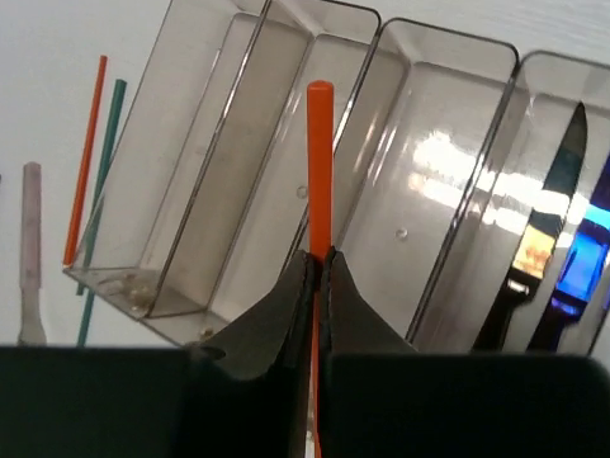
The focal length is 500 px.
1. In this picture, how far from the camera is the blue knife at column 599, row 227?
The distance between the camera and the blue knife at column 599, row 227 comes out to 10.4 in.
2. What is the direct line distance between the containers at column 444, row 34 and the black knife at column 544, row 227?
In the real scene, the containers at column 444, row 34 and the black knife at column 544, row 227 are separated by 4.8 in, point to point.
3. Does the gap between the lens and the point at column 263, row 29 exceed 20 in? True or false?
False
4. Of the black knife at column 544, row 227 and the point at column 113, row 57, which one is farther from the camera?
Of the point at column 113, row 57 and the black knife at column 544, row 227, the one sitting further away is the point at column 113, row 57.
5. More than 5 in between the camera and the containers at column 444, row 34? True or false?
True
